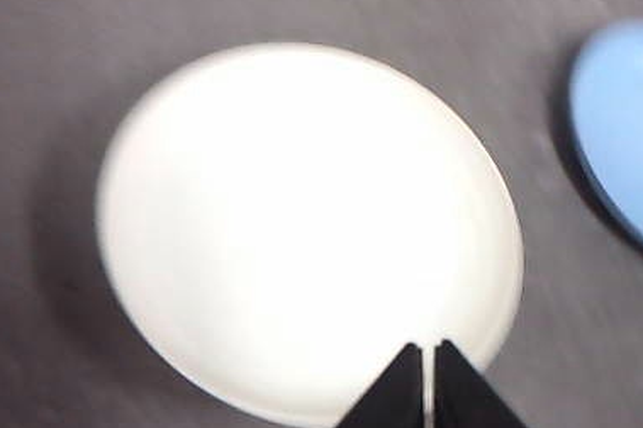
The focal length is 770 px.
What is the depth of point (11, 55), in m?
0.376
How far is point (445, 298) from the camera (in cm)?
39.5
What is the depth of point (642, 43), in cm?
53.5
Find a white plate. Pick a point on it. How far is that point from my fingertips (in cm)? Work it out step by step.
Where the fingertips would meet: at (436, 364), depth ≈ 12.3 cm
White plate: at (306, 216), depth ≈ 39.2 cm
Forward = object depth − fingertip depth = 39.2 − 12.3 = 26.9 cm
Right of the fingertips ≈ -6.4 cm
Down from the fingertips ≈ -1.1 cm
Straight-line distance = √(forward² + right² + down²) = √(26.9² + (-6.4)² + (-1.1)²) = 27.7 cm
